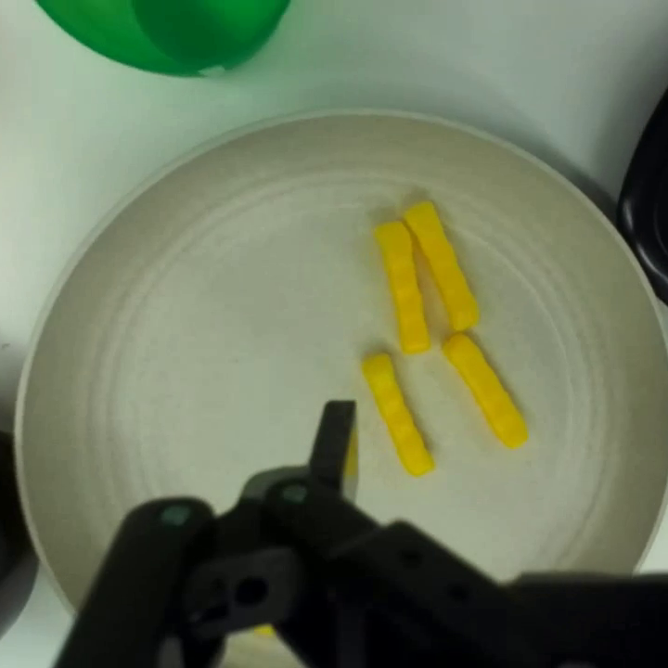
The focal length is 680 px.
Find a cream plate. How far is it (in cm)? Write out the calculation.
Position in the image: (219, 318)
Edge pixels: (26, 370), (662, 332)
Size in pixels = sqrt((662 - 26)^2 + (370 - 332)^2) = 637 px
True size ≈ 23.0 cm
Depth = focal length * true size / size in pixels = 680 * 23.0 / 637 = 24.6 cm
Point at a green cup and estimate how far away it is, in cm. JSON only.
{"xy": [186, 38], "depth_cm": 23.8}
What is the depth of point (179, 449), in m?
0.27
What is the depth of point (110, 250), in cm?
23.7
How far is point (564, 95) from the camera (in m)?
0.27
